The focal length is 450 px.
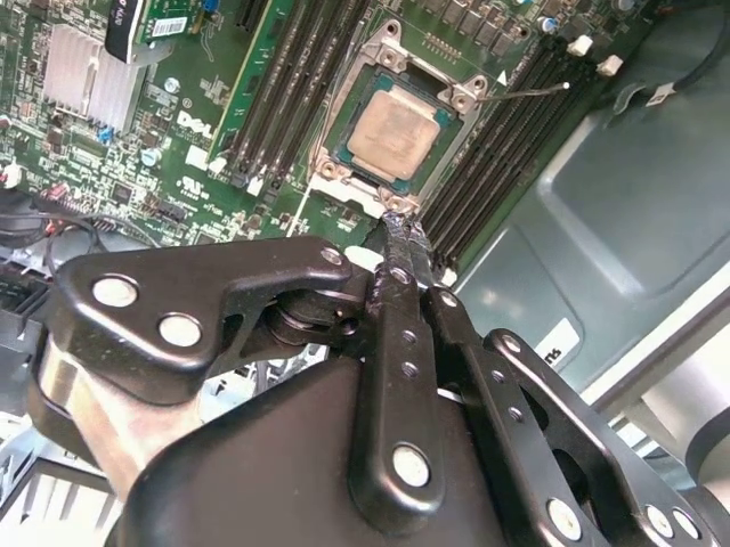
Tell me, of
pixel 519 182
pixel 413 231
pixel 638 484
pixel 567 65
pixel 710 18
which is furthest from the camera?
pixel 519 182

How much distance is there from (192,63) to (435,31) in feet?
0.430

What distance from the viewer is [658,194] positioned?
0.629ft

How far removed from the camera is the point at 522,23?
232 millimetres

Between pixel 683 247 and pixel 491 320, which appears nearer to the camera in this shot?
pixel 683 247

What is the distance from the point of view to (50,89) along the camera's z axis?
241 millimetres

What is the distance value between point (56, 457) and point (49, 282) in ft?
0.385

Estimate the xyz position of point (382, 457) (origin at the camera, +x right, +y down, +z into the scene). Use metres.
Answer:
(0.003, 0.025, 0.061)

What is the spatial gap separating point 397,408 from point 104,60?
0.826 ft

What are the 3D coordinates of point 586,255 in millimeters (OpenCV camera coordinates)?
(105, -7, 211)

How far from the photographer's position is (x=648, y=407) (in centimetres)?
34.0

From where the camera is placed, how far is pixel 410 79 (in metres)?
0.245

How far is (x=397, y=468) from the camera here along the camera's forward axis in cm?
6.0

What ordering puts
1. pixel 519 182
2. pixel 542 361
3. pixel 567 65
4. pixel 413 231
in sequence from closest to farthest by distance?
1. pixel 542 361
2. pixel 413 231
3. pixel 567 65
4. pixel 519 182

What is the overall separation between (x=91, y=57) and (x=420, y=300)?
225mm

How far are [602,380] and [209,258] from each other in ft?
0.473

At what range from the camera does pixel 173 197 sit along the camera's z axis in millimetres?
285

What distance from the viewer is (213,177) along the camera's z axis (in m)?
0.277

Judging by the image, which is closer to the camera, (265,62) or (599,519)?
(599,519)

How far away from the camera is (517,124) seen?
10.11 inches

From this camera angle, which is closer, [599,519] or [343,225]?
[599,519]

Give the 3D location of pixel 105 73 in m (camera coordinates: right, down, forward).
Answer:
(-0.135, -0.104, 0.236)
